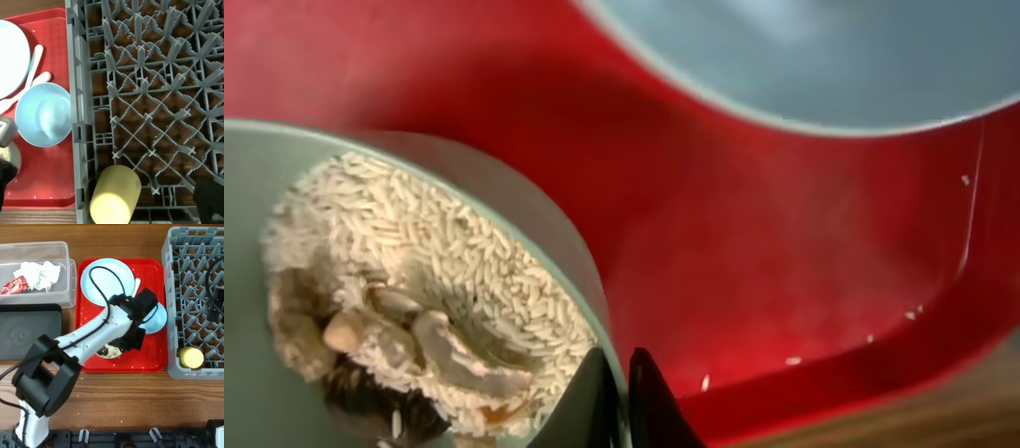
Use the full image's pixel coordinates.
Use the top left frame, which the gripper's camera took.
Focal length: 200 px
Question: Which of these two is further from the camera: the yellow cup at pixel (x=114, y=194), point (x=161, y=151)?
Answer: Looks like point (x=161, y=151).

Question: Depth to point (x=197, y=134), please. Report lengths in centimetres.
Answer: Depth: 36.0cm.

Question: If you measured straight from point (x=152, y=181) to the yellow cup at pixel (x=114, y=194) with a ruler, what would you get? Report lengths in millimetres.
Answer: ~104mm

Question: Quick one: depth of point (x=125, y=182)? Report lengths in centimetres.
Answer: Roughly 30.6cm.

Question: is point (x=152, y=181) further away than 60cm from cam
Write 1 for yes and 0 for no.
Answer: 0

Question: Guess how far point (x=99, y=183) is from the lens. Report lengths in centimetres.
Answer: It's roughly 31.2cm from the lens.

